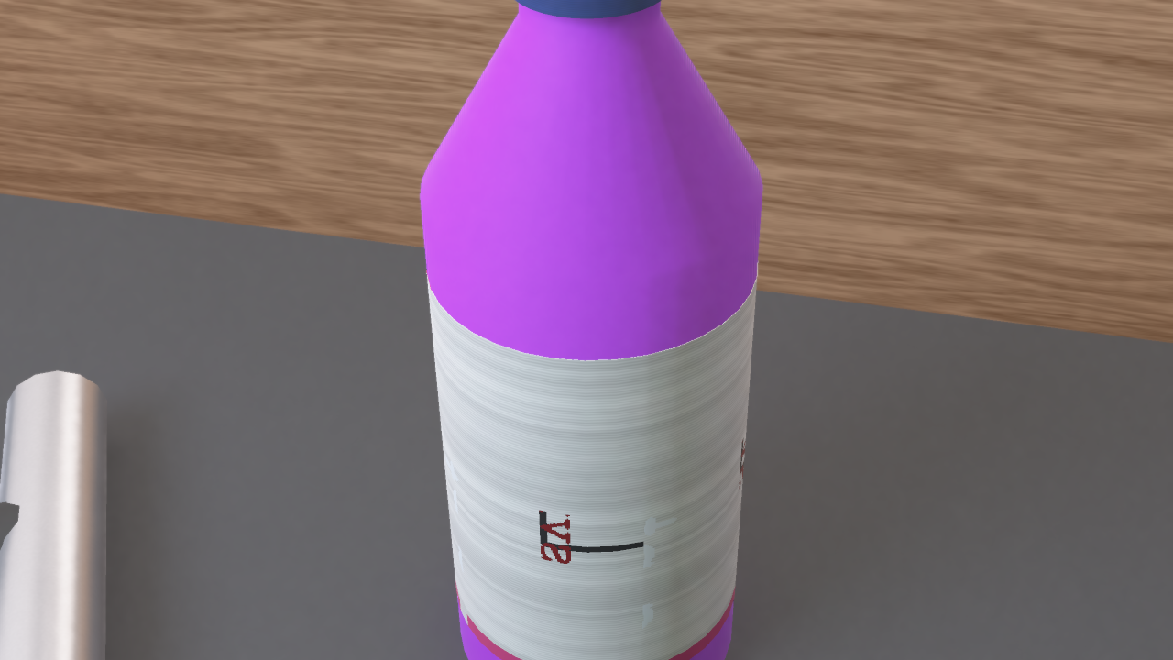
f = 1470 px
(1) The point at (79,641) — depth? Roughly is fine. Use a full sentence.
Solution: Along the camera's viewing axis, the point at (79,641) is 34 cm out.
(2) Depth check: which is nearer the camera, the point at (374,638) or the point at (579,342)? Use a full sentence.
Solution: Out of the point at (374,638) and the point at (579,342), closest to the camera is the point at (579,342).
(3) Please identify which of the point at (1170,620) and the point at (476,137) is nearest the camera. Use a full sentence.
Solution: Of the point at (1170,620) and the point at (476,137), nearest the camera position is the point at (476,137).
(4) Depth to the point at (630,459), please. Roughly is fine. Use a full sentence.
Solution: The estimated depth of the point at (630,459) from the camera is 29 cm.
(5) How far does the point at (607,160) lie from the point of view of this shot? Roughly is fine. Use a full sentence.
Solution: From where the picture was taken, the point at (607,160) is about 26 cm away.
